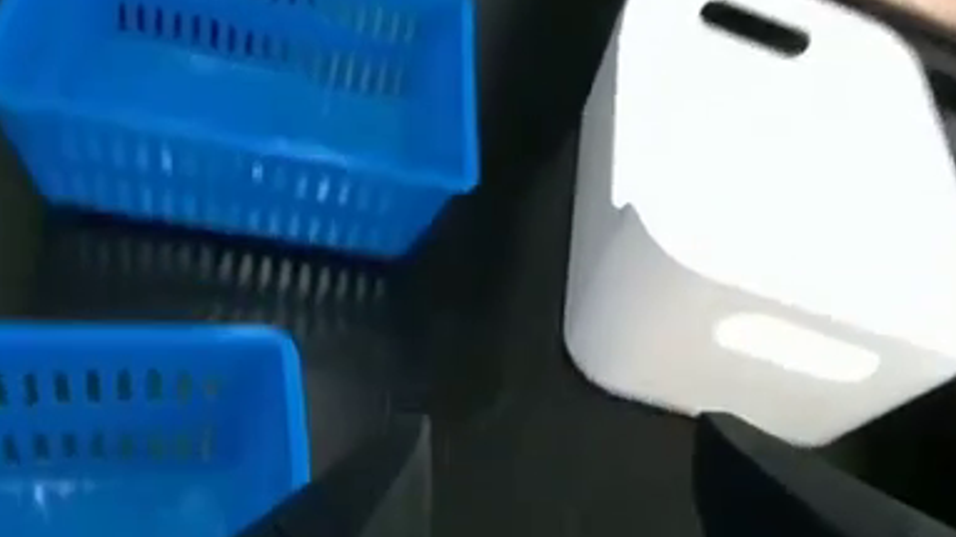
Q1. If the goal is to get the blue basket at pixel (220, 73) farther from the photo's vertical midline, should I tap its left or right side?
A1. right

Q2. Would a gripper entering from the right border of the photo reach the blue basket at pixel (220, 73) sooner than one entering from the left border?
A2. no

